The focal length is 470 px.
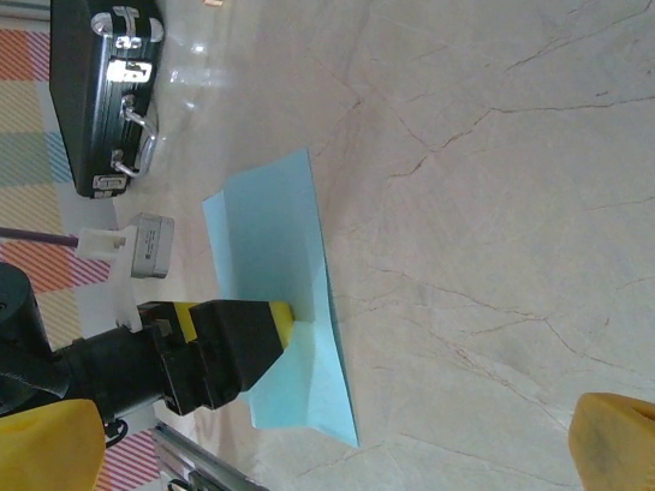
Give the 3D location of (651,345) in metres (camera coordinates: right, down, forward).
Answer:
(0.108, 0.033, 0.156)

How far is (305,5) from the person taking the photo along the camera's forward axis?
0.279 m

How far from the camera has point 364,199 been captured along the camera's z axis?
26.3 cm

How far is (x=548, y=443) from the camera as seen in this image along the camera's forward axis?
193 millimetres

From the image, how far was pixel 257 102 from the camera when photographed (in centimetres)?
34.1

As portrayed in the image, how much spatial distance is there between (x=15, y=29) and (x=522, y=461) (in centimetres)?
94.3

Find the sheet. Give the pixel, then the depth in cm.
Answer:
[271,256], 36.1 cm

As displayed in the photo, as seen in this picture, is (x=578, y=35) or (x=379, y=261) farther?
(x=379, y=261)

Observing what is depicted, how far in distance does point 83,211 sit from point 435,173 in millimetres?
733

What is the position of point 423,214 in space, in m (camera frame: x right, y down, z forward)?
(0.047, -0.015, 0.229)

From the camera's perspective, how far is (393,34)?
0.227 m

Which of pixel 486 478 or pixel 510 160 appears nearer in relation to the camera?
pixel 510 160

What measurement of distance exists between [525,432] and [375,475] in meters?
0.126

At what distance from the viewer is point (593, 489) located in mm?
87

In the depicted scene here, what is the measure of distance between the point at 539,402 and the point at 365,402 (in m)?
0.120

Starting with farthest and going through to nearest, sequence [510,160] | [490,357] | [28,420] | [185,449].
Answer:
[185,449] → [490,357] → [510,160] → [28,420]

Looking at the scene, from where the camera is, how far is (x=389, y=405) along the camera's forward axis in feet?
0.893

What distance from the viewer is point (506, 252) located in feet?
0.642
